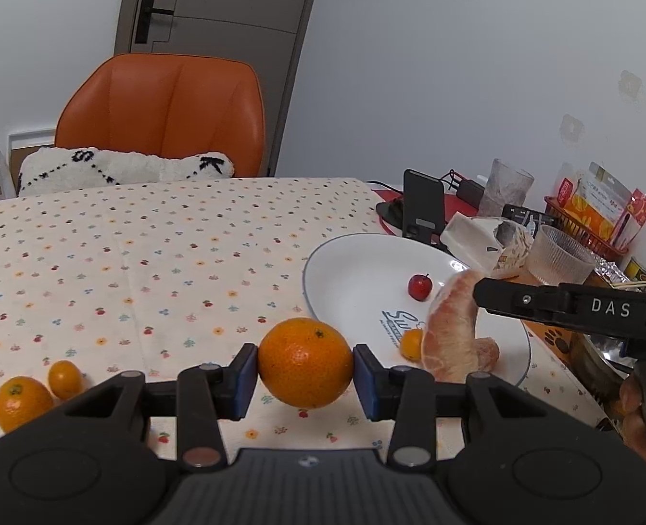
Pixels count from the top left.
the kumquat @ (411, 344) observed depth ... 260 mm
the orange chair @ (161, 114)/the mandarin @ (22, 403) farther from lens ... the orange chair
sensor-to-white plate @ (359, 278) distance ... 331 mm
viewer distance to the point at (406, 432) ... 69 mm
lens-to-point at (322, 119) distance ... 1488 mm
the point at (503, 299) z distance from camera ... 174 mm
